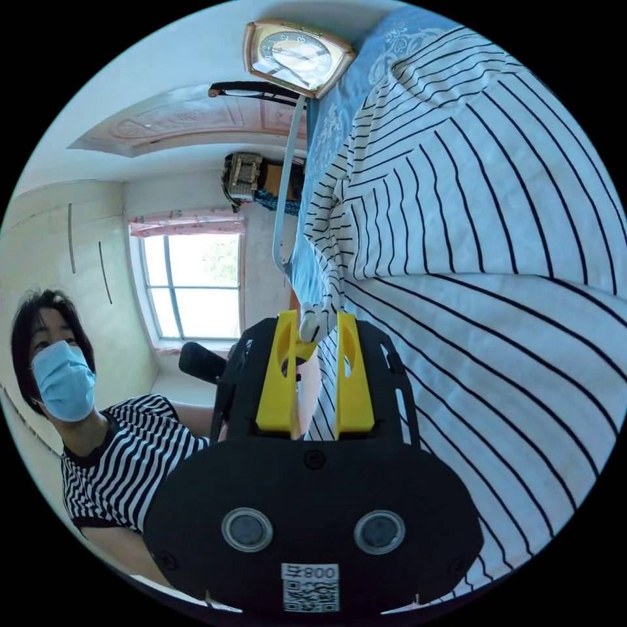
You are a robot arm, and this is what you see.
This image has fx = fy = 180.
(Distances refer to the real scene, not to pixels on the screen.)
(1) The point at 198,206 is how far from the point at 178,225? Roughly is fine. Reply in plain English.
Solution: approx 0.6 m
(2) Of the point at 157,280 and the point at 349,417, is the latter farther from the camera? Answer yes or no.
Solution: No
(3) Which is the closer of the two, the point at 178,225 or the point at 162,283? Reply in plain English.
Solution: The point at 178,225, by the look of it.
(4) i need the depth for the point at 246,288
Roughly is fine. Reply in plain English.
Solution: It's 3.6 m away.
